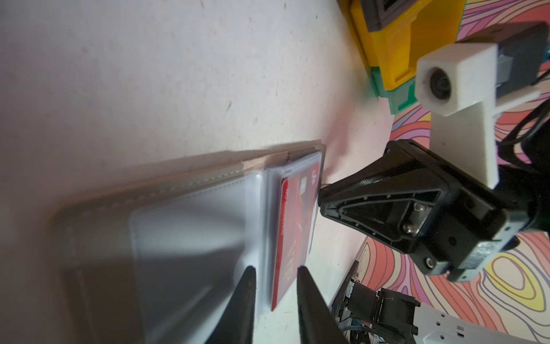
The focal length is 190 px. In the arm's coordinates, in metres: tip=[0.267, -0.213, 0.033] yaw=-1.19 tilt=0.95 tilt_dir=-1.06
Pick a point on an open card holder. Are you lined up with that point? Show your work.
Open card holder: pixel (89, 229)
Where the gripper would land if lowered straight down: (247, 262)
Error right in the image ≈ -0.051 m
Error up in the image ≈ 0.051 m
Image right, in the arm's axes = (cos(yaw), sin(yaw)) = (cos(-1.19), sin(-1.19)) = (0.372, -0.928)
Image up, in the arm's axes = (-sin(yaw), cos(yaw)) = (0.928, 0.372)
Move = error right * image right + error up * image up = -0.051 * (0.372, -0.928) + 0.051 * (0.928, 0.372) = (0.028, 0.066) m
New position = tip + move = (0.267, -0.213) + (0.028, 0.066) = (0.295, -0.147) m
Length of the move = sqrt(0.028^2 + 0.066^2) = 0.072 m
Lined up (within 0.02 m)? 0.072 >= 0.02, so no
